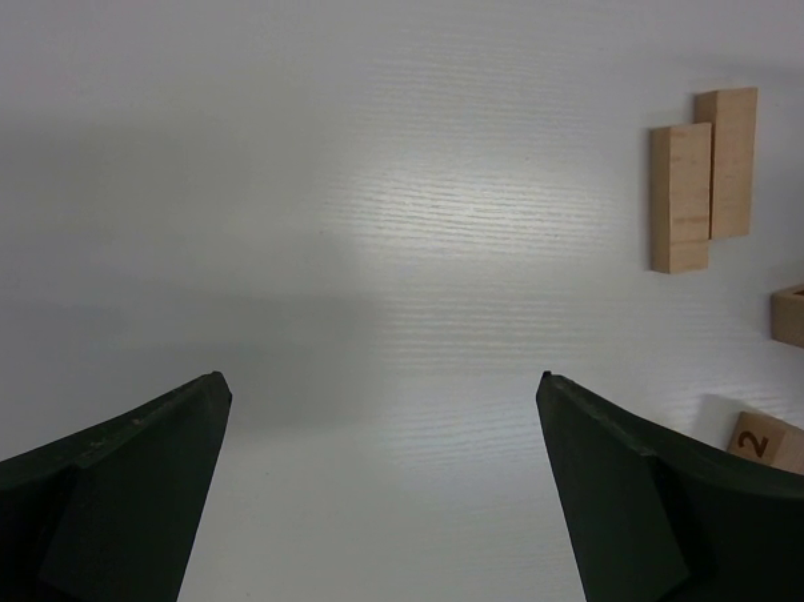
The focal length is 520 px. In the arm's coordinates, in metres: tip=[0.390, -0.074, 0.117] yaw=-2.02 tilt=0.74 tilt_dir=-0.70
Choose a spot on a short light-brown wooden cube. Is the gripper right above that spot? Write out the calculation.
Short light-brown wooden cube: at (800, 305)
Where the gripper would land: (338, 324)
Error right in the image ≈ 0.261 m
Error up in the image ≈ 0.002 m
Image right, in the arm's axes = (cos(yaw), sin(yaw)) = (cos(-2.02), sin(-2.02)) = (-0.434, -0.901)
Image up, in the arm's axes = (-sin(yaw), cos(yaw)) = (0.901, -0.434)
Move = error right · image right + error up · image up = 0.261 · (-0.434, -0.901) + 0.002 · (0.901, -0.434) = (-0.111, -0.236) m
New position = tip + move = (0.390, -0.074) + (-0.111, -0.236) = (0.279, -0.310) m
Length of the move = √((-0.111)² + (-0.236)²) = 0.261 m
Lined up (within 0.02 m)? 0.261 ≥ 0.02, so no
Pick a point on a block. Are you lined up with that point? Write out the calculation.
Block: at (728, 109)
Where the gripper would land: (338, 324)
Error right in the image ≈ 0.197 m
Error up in the image ≈ 0.105 m
Image right, in the arm's axes = (cos(yaw), sin(yaw)) = (cos(-2.02), sin(-2.02)) = (-0.434, -0.901)
Image up, in the arm's axes = (-sin(yaw), cos(yaw)) = (0.901, -0.434)
Move = error right · image right + error up · image up = 0.197 · (-0.434, -0.901) + 0.105 · (0.901, -0.434) = (0.009, -0.223) m
New position = tip + move = (0.390, -0.074) + (0.009, -0.223) = (0.399, -0.297) m
Length of the move = √(0.009² + (-0.223)²) = 0.223 m
Lined up (within 0.02 m)? 0.223 ≥ 0.02, so no
